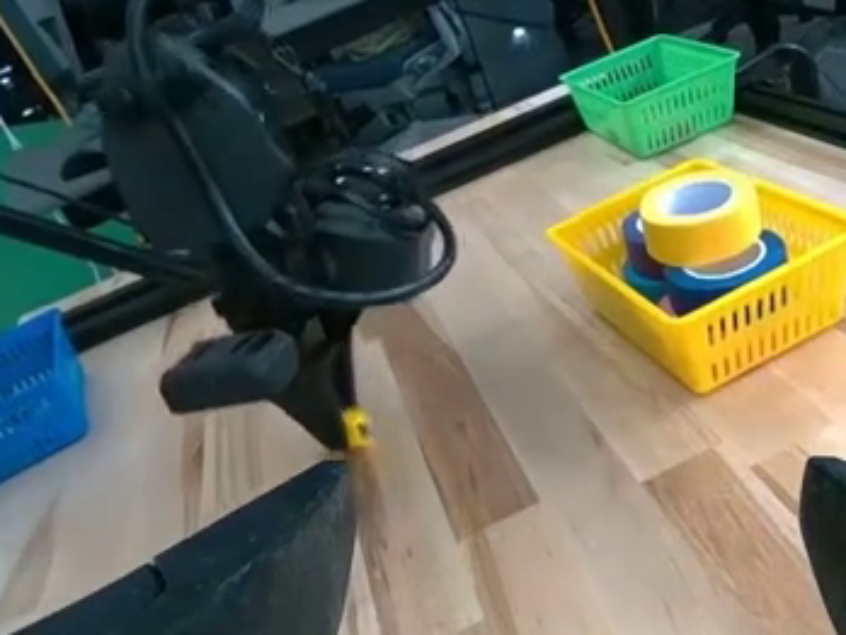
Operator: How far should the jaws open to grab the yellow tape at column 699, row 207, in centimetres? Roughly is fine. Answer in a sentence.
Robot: The yellow tape at column 699, row 207 is approximately 6cm in width.
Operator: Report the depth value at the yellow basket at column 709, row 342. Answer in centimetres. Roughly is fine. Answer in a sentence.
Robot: The estimated depth of the yellow basket at column 709, row 342 from the camera is 37cm.
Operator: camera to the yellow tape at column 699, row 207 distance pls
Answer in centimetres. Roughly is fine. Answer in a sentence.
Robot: The yellow tape at column 699, row 207 lies at roughly 42cm from the camera.
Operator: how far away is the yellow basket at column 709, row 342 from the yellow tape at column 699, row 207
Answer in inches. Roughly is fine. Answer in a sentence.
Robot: Between the yellow tape at column 699, row 207 and the yellow basket at column 709, row 342, the distance is 3in.
